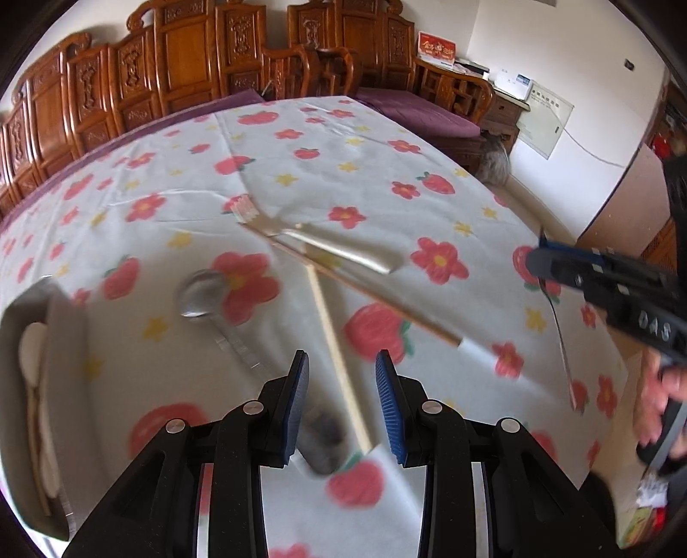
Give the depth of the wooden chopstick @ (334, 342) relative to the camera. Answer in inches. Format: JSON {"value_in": 6.9}
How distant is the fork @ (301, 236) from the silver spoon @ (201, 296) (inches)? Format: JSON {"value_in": 3.9}
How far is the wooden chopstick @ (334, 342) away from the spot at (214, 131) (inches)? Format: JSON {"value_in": 16.7}
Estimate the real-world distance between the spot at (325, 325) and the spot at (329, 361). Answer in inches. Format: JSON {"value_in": 1.0}
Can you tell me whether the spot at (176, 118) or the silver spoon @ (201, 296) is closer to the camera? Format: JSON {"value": "silver spoon @ (201, 296)"}
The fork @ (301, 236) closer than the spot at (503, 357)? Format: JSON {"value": false}
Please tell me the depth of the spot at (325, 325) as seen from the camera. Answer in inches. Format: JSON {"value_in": 7.2}
